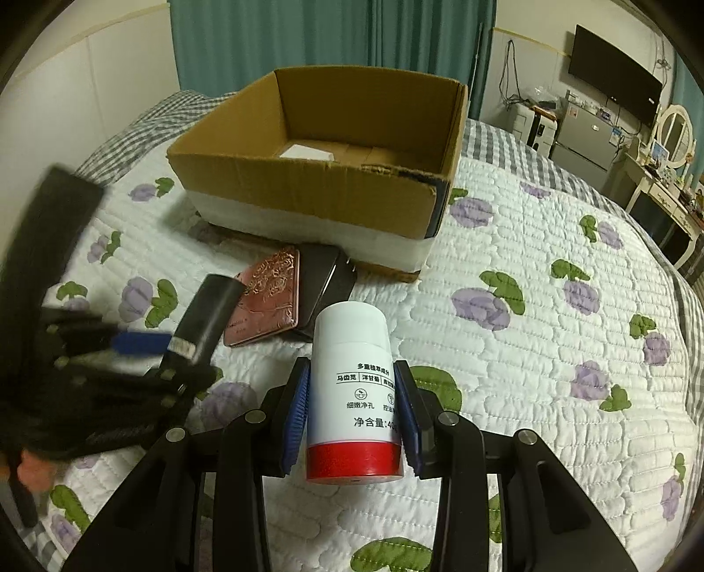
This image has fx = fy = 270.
Query: I'd like the distance from the camera to point <328, 350>. Give it in inches.
Result: Roughly 4.1 in.
Query: Point <298, 370> closer than point <352, 146>? Return a boolean.
Result: True
Query: How far apart, point to point, are point <335, 309> and point <298, 370>, in inches?
Result: Roughly 1.3 in.
Query: Depth of point <558, 441> from the viewer, in inches?
Result: Roughly 4.9 in.
Query: Find the depth of point <461, 341>. Give it in inches.
Result: Roughly 7.1 in.
